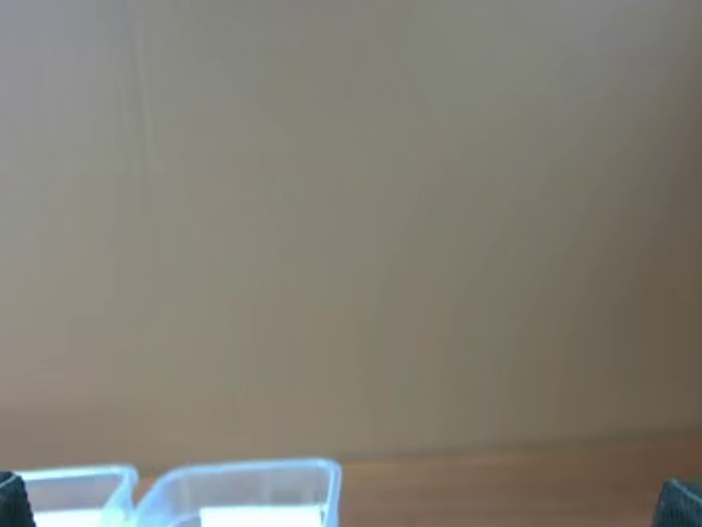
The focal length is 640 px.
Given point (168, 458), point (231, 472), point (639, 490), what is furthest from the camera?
point (168, 458)

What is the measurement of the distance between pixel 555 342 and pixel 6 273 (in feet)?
1.80

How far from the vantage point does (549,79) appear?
0.57 metres

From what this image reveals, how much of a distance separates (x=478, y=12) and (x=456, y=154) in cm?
12.3

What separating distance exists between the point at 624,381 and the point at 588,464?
0.09 meters

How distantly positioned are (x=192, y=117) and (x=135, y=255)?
0.15m

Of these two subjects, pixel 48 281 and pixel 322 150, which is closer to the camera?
pixel 322 150

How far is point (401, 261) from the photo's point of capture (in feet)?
2.01

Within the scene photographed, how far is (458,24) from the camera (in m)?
0.56

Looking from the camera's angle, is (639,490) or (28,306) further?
(28,306)

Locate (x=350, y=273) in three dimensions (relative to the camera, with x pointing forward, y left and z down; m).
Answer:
(0.617, 0.001, 0.010)

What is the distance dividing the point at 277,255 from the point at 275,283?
2.8 cm

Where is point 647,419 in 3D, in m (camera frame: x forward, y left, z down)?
(0.634, -0.294, 0.155)

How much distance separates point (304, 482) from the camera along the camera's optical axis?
1.462ft

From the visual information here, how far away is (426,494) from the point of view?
57.4 cm

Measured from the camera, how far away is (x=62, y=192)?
615 mm

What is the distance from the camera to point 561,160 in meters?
0.58

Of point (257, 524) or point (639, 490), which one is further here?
point (639, 490)

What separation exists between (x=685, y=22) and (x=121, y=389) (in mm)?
633

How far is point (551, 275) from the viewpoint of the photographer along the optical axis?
1.997 feet

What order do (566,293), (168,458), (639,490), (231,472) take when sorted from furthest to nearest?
(168,458)
(566,293)
(639,490)
(231,472)

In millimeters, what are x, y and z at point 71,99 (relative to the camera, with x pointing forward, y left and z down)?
(594, 261, -153)

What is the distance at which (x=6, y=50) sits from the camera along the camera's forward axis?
23.12 inches
